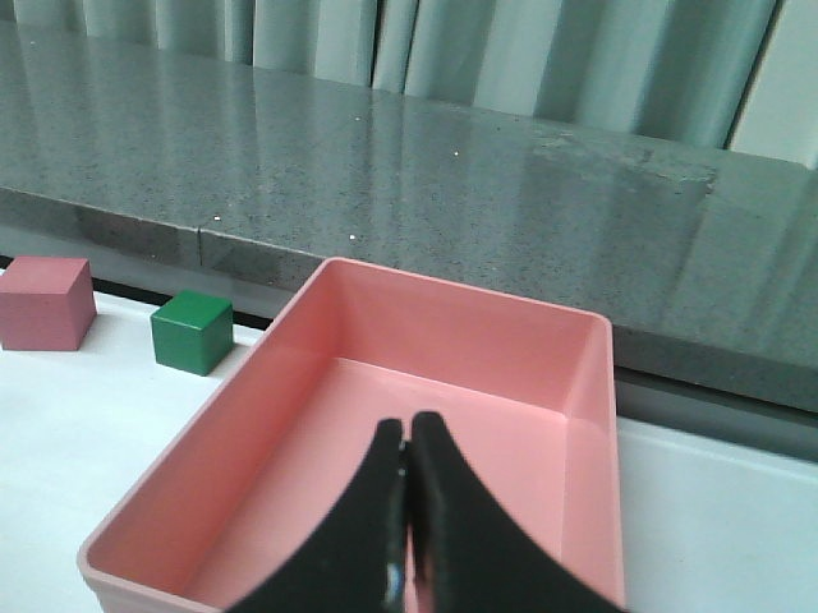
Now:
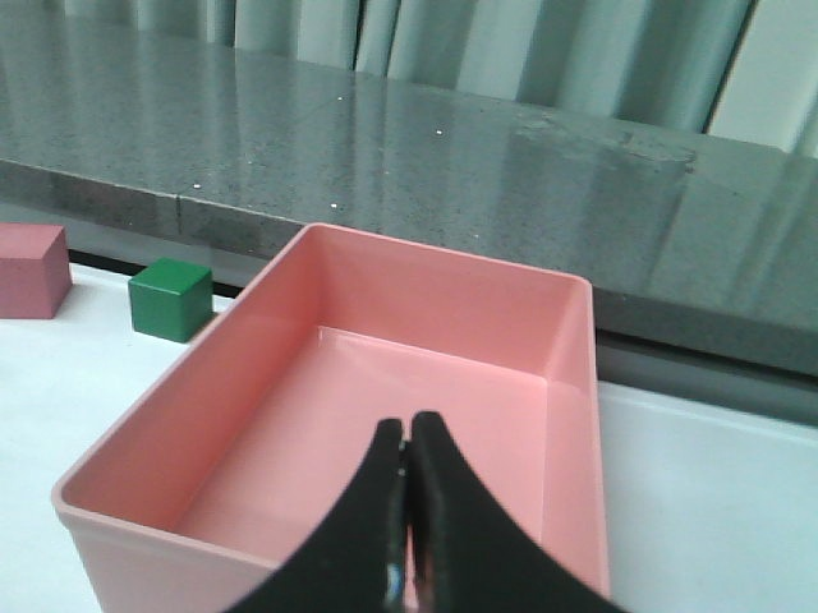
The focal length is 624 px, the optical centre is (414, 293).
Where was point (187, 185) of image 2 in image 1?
[207, 218]
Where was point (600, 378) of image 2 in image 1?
[620, 415]
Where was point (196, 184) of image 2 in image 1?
[216, 216]
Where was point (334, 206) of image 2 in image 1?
[352, 237]
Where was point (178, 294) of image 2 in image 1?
[199, 329]
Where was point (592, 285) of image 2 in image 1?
[612, 323]
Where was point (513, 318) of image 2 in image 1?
[531, 354]
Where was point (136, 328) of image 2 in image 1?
[158, 361]
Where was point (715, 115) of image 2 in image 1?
[736, 129]
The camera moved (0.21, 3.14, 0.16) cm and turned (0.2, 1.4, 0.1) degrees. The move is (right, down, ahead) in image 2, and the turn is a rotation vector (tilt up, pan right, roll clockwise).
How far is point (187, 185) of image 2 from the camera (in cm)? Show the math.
In image 1: (207, 218)
Lens distortion: small
Corrected for the turn = (207, 218) rotated by (-0.2, -1.4, -0.1) degrees = (190, 220)
Parallax in y = 220 − 185 = 35 px
Pixels from centre = 220 − 293 = -73 px
Depth = (focal length × move down − pixels from centre × move ahead) ÷ parallax = (624 × 3.14 − (-73) × 0.16) ÷ 35 = (1959.36 − (-11.68)) ÷ 35 = 1971.04 ÷ 35 = 56.3 cm
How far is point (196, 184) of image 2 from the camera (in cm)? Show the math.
In image 1: (216, 216)
Lens distortion: small
Corrected for the turn = (216, 216) rotated by (-0.2, -1.4, -0.1) degrees = (199, 218)
Parallax in y = 218 − 184 = 34 px
Pixels from centre = 218 − 293 = -75 px
Depth = (focal length × move down − pixels from centre × move ahead) ÷ parallax = (624 × 3.14 − (-75) × 0.16) ÷ 34 = (1959.36 − (-12)) ÷ 34 = 1971.36 ÷ 34 = 58.0 cm
